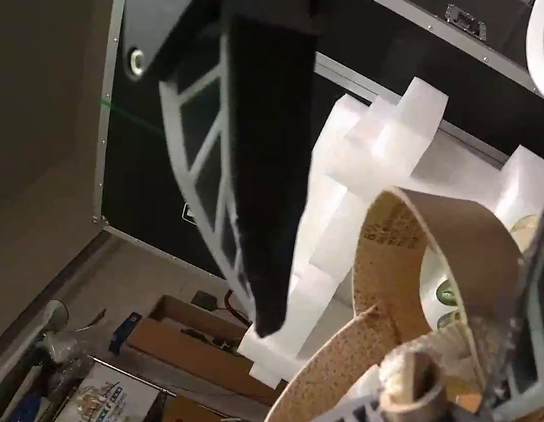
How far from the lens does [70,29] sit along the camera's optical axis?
3274mm

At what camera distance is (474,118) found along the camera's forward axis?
3.429ft

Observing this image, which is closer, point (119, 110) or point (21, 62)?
point (119, 110)

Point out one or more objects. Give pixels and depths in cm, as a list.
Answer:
- thin strap (413, 388): 9.0 cm

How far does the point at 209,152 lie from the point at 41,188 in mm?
3718

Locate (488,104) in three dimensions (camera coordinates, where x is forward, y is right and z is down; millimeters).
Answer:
(1019, 459, -246)

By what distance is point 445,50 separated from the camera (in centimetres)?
99.7

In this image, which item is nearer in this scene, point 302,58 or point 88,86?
point 302,58

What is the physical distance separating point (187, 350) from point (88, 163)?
1667 mm

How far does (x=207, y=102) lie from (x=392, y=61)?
3.353 feet

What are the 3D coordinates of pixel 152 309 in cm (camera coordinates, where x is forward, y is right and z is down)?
(312.0, -73.9, 58.2)

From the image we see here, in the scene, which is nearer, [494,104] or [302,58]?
[302,58]

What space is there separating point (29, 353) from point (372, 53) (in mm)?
2024

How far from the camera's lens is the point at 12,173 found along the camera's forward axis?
3345mm

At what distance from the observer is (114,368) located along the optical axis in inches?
91.56

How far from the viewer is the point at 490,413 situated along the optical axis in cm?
8.5

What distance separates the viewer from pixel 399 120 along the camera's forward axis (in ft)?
2.855

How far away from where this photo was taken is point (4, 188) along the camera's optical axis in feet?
10.904
